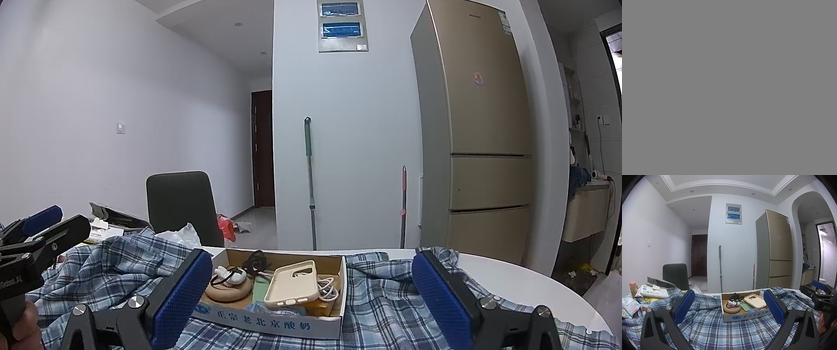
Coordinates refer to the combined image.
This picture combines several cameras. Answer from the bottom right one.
**Could you figure out which of the round tan disc at (731, 307) and the surface at (752, 206) is farther away?**
surface at (752, 206)

**Figure out whether the surface at (738, 287) or the surface at (679, 223) is nearer the camera.**
surface at (738, 287)

**Give the depth of the surface at (765, 266) relative to the camera. Report lengths in meters.**
1.2

**What is the distance between the camera and the surface at (796, 238) in meters?**
1.2

**the depth at the surface at (660, 280) in meters?**
0.4

